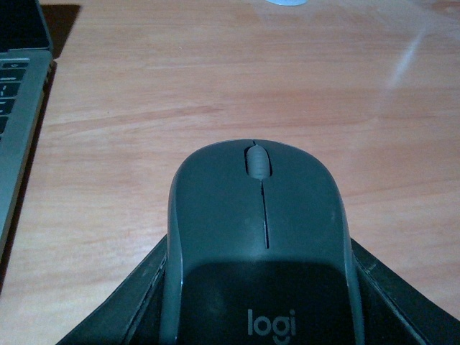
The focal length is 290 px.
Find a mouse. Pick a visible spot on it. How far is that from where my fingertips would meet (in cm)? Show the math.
Where the fingertips would meet: at (252, 240), depth ≈ 10.0 cm
Mouse: at (261, 271), depth ≈ 7.2 cm
Forward = object depth - fingertip depth = 7.2 - 10.0 = -2.8 cm
Right of the fingertips ≈ 0.0 cm
Down from the fingertips ≈ 0.2 cm
Straight-line distance = sqrt(forward^2 + right^2 + down^2) = sqrt((-2.8)^2 + 0.0^2 + 0.2^2) = 2.8 cm
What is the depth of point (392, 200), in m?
0.186
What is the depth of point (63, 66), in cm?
24.5
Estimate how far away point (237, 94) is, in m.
0.242
